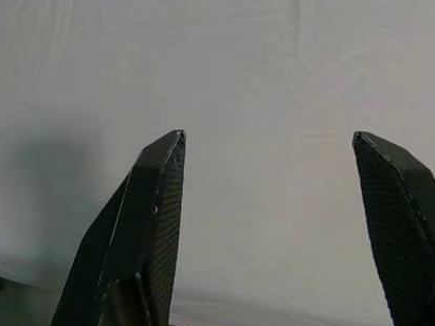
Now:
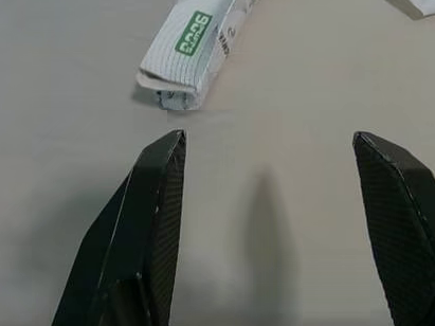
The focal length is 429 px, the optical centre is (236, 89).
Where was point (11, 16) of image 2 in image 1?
[351, 98]
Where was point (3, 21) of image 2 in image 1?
[346, 102]
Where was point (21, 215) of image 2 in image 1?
hidden
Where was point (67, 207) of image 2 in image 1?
hidden
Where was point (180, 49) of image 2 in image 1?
out of view
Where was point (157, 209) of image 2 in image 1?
on the gripper
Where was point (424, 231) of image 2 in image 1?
on the gripper
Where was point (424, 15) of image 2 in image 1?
out of view
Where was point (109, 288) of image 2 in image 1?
on the gripper
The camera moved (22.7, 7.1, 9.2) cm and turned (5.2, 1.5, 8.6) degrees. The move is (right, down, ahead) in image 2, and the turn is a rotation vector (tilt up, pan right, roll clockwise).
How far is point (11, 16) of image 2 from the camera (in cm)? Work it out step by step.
Match in image 1: (351, 98)
Lens distortion: small
Without the rotation = (351, 98) rotated by (-5.2, -1.5, -8.6) degrees = (342, 120)
Shift in x = 342 − 11 = 331 px
Pixels from centre = 342 − 236 = 106 px
Depth = (focal length × move right − pixels from centre × move ahead) / shift = (429 × 22.7 − 106 × 9.2) / 331 = (9738.3 − 975.2) / 331 = 8763.1 / 331 = 26.5 cm
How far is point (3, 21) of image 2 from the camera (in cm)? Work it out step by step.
Match in image 1: (346, 102)
Lens distortion: small
Without the rotation = (346, 102) rotated by (-5.2, -1.5, -8.6) degrees = (338, 125)
Shift in x = 338 − 3 = 335 px
Pixels from centre = 338 − 236 = 102 px
Depth = (focal length × move right − pixels from centre × move ahead) / shift = (429 × 22.7 − 102 × 9.2) / 335 = (9738.3 − 938.4) / 335 = 8799.9 / 335 = 26.3 cm
